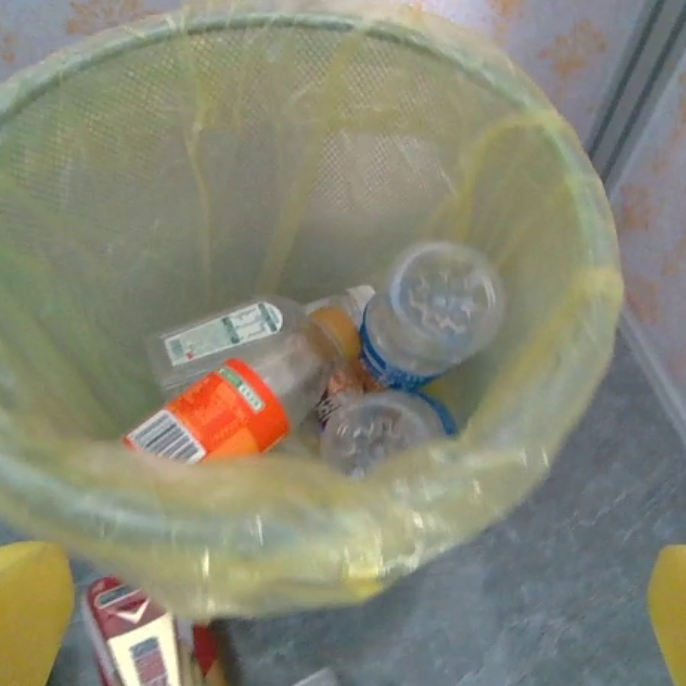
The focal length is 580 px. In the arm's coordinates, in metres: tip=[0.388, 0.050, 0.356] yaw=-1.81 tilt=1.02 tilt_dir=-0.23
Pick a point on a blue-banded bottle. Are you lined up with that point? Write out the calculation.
Blue-banded bottle: pixel (429, 313)
Going straight down, the gripper lands at: (368, 682)
Gap right in the picture: about 0.033 m
Gap up in the picture: about 0.156 m
Picture right, in the arm's axes = (cos(yaw), sin(yaw)) = (cos(-1.81), sin(-1.81)) = (-0.237, -0.972)
Picture up, in the arm's axes = (-sin(yaw), cos(yaw)) = (0.972, -0.237)
Move = gap right * picture right + gap up * picture up = 0.033 * (-0.237, -0.972) + 0.156 * (0.972, -0.237) = (0.144, -0.069) m
Goal = tip + move = (0.388, 0.050) + (0.144, -0.069) = (0.532, -0.019) m
Length of the move = sqrt(0.144^2 + (-0.069)^2) = 0.160 m
Lined up (within 0.02 m)? 0.160 >= 0.02, so no
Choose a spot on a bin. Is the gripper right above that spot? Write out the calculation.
Bin: pixel (29, 475)
Going straight down, the gripper lands at: (368, 682)
Gap right in the picture: about -0.091 m
Gap up in the picture: about 0.035 m
Picture right, in the arm's axes = (cos(yaw), sin(yaw)) = (cos(-1.81), sin(-1.81)) = (-0.237, -0.972)
Picture up, in the arm's axes = (-sin(yaw), cos(yaw)) = (0.972, -0.237)
Move = gap right * picture right + gap up * picture up = -0.091 * (-0.237, -0.972) + 0.035 * (0.972, -0.237) = (0.056, 0.080) m
Goal = tip + move = (0.388, 0.050) + (0.056, 0.080) = (0.444, 0.130) m
Length of the move = sqrt(0.056^2 + 0.080^2) = 0.098 m
Lined up (within 0.02 m)? 0.098 >= 0.02, so no
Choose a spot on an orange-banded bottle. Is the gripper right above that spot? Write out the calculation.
Orange-banded bottle: pixel (213, 418)
Going straight down, the gripper lands at: (368, 682)
Gap right in the picture: about -0.079 m
Gap up in the picture: about 0.113 m
Picture right, in the arm's axes = (cos(yaw), sin(yaw)) = (cos(-1.81), sin(-1.81)) = (-0.237, -0.972)
Picture up, in the arm's axes = (-sin(yaw), cos(yaw)) = (0.972, -0.237)
Move = gap right * picture right + gap up * picture up = -0.079 * (-0.237, -0.972) + 0.113 * (0.972, -0.237) = (0.129, 0.050) m
Goal = tip + move = (0.388, 0.050) + (0.129, 0.050) = (0.517, 0.100) m
Length of the move = sqrt(0.129^2 + 0.050^2) = 0.138 m
Lined up (within 0.02 m)? 0.138 >= 0.02, so no
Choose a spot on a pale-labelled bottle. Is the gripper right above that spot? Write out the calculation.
Pale-labelled bottle: pixel (220, 335)
Going straight down, the gripper lands at: (368, 682)
Gap right in the picture: about -0.093 m
Gap up in the picture: about 0.191 m
Picture right, in the arm's axes = (cos(yaw), sin(yaw)) = (cos(-1.81), sin(-1.81)) = (-0.237, -0.972)
Picture up, in the arm's axes = (-sin(yaw), cos(yaw)) = (0.972, -0.237)
Move = gap right * picture right + gap up * picture up = -0.093 * (-0.237, -0.972) + 0.191 * (0.972, -0.237) = (0.208, 0.045) m
Goal = tip + move = (0.388, 0.050) + (0.208, 0.045) = (0.596, 0.095) m
Length of the move = sqrt(0.208^2 + 0.045^2) = 0.213 m
Lined up (within 0.02 m)? 0.213 >= 0.02, so no
